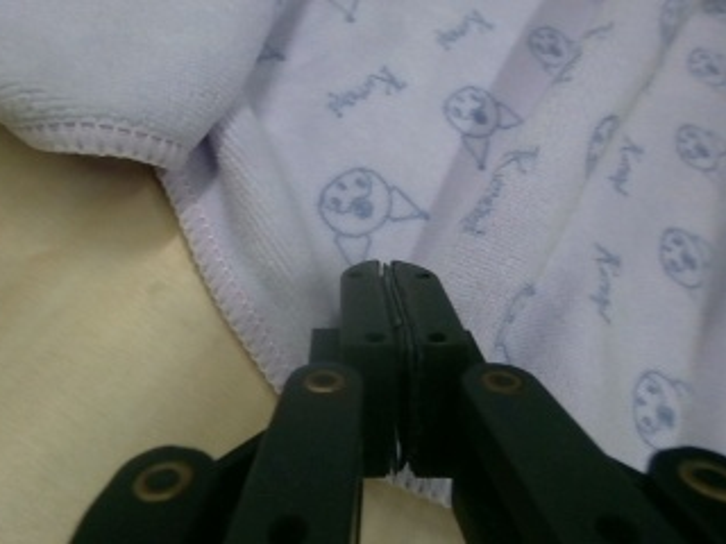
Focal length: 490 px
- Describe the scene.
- A whitish cloth with blue cartoon animal faces and lettering lies loosely folded on a pale yellow surface. Its edges are stitched, and one corner is folded over at the upper left. A black gripper with brass-coloured joints reaches in from the bottom, its jaws together.
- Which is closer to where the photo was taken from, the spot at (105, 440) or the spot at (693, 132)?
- The spot at (105, 440) is nearer the lens.
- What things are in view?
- A printed white cloth, a pale yellow surface, and a black gripper.
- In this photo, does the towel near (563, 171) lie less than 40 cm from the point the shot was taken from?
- Yes
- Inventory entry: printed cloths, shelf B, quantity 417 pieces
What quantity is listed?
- 417 pieces
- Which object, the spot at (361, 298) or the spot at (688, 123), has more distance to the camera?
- The spot at (688, 123) is further.
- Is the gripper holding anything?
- Nothing clearly held; its jaws look closed, just over the cloth.
